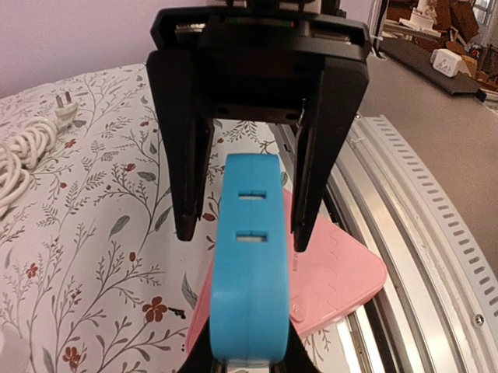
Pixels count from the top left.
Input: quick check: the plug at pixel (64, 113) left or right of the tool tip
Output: Left
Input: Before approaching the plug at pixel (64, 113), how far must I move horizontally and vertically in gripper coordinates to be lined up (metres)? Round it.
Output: Left: 0.24m, then up: 0.05m
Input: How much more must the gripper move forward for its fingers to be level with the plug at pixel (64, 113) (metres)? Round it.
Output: 0.24m
